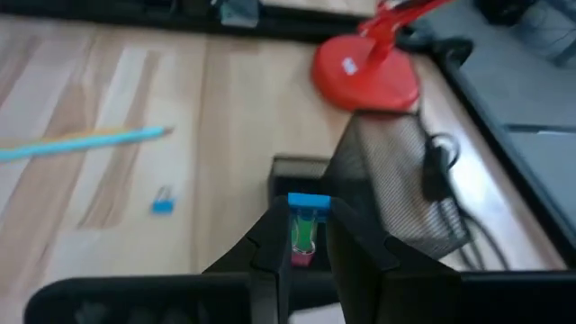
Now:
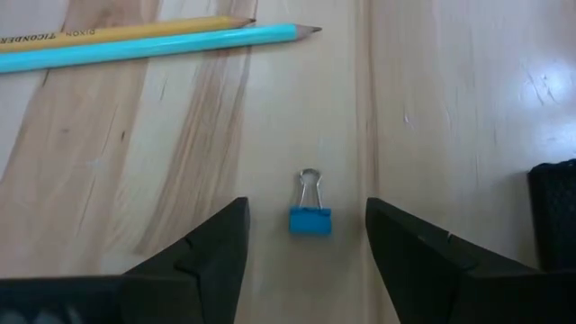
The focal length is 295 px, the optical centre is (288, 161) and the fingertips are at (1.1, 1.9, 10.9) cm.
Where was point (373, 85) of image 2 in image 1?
[198, 152]
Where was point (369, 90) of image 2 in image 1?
[196, 154]
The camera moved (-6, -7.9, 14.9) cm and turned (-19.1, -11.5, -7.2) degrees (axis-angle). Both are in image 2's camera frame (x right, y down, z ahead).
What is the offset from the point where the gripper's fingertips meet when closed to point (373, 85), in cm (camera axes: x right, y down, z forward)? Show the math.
Same point in image 1: (198, 152)
Lens distortion: small
Corrected for the turn = (198, 152) rotated by (19.1, 11.5, 7.2) degrees = (264, 43)
Shift in x = 264 - 373 = -109 px
Pixels from centre = 264 - 288 = -24 px
Depth = (focal length · move right - pixels from centre · move ahead) / shift = (295 · (-6) - (-24) · 14.9) / (-109) = (-1770 - (-357.6)) / (-109) = -1412.4 / (-109) = 13.0 cm
Right of the camera = (x - centre x) · depth / focal length = (373 - 288) · 13.0 / 295 = 3.7 cm
Down from the camera = (y - centre y) · depth / focal length = (85 - 161) · 13.0 / 295 = -3.3 cm
Offset = (right, down, depth) - fingertips = (3.7, -3.3, 13.0) - (1.1, 1.9, 10.9) = (2.6, -5.2, 2.1) cm
Between the fingers? no
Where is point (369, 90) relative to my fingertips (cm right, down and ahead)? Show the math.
Same point in image 1: (196, 154)
Lens distortion: small
Corrected for the turn = (196, 154) rotated by (19.1, 11.5, 7.2) degrees = (262, 45)
Shift in x = 262 - 369 = -107 px
Pixels from centre = 262 - 288 = -26 px
Depth = (focal length · move right - pixels from centre · move ahead) / shift = (295 · (-6) - (-26) · 14.9) / (-107) = (-1770 - (-387.4)) / (-107) = -1382.6 / (-107) = 12.9 cm
Right of the camera = (x - centre x) · depth / focal length = (369 - 288) · 12.9 / 295 = 3.5 cm
Down from the camera = (y - centre y) · depth / focal length = (90 - 161) · 12.9 / 295 = -3.1 cm
Offset = (right, down, depth) - fingertips = (3.5, -3.1, 12.9) - (1.1, 1.9, 10.9) = (2.4, -5.0, 2.0) cm
Between the fingers? no
